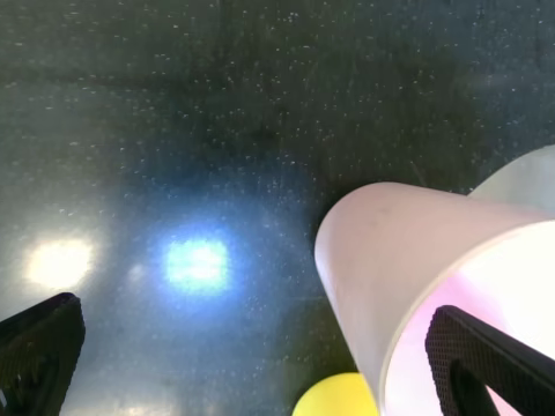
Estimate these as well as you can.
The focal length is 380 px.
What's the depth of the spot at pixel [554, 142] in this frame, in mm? approx. 188 millimeters
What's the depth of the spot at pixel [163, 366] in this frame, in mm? approx. 165 millimeters
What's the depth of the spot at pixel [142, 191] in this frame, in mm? approx. 143 millimeters
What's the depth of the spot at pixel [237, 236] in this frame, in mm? approx. 158 millimeters
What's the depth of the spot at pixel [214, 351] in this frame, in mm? approx. 170 millimeters
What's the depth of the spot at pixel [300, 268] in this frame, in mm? approx. 169 millimeters
